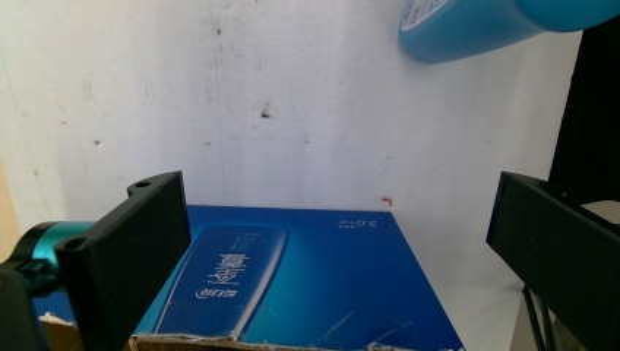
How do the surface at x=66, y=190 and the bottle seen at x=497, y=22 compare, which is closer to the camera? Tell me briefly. The bottle seen at x=497, y=22.
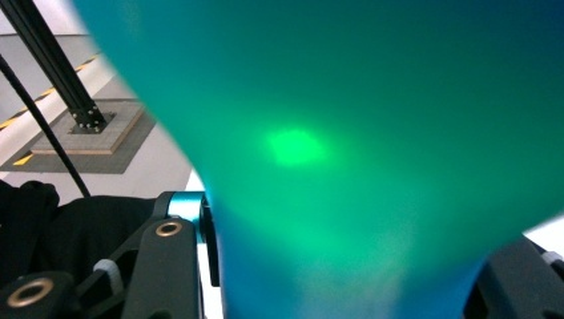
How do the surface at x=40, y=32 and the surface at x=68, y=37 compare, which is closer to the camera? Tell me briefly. The surface at x=40, y=32.
